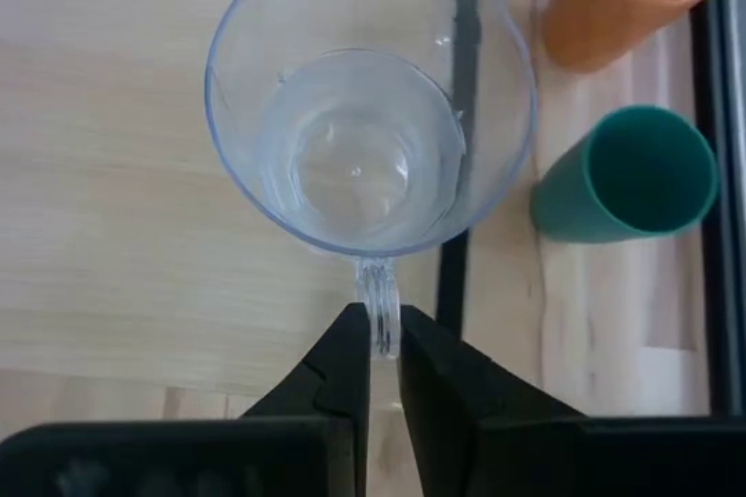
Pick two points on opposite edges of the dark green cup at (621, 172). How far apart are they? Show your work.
True size ≈ 7.5 cm
Edges: (614, 113), (629, 237)
Apparent size = √((629 − 614)² + (237 − 113)²) = 125 px
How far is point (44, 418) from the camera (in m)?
0.32
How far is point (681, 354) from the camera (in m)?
0.34
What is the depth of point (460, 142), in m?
0.17
